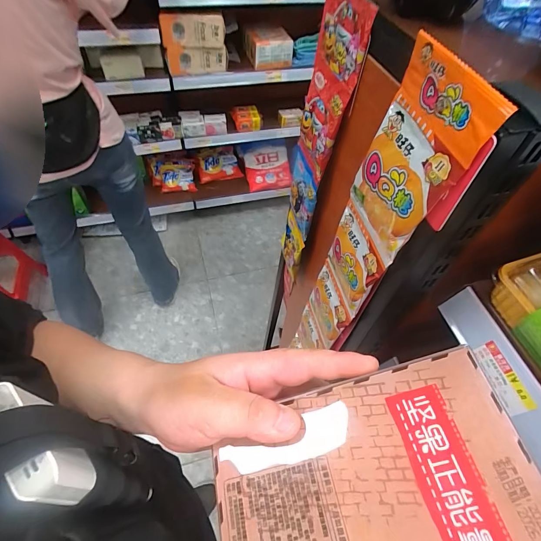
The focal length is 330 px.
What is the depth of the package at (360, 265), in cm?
36.2
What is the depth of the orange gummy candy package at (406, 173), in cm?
27.2
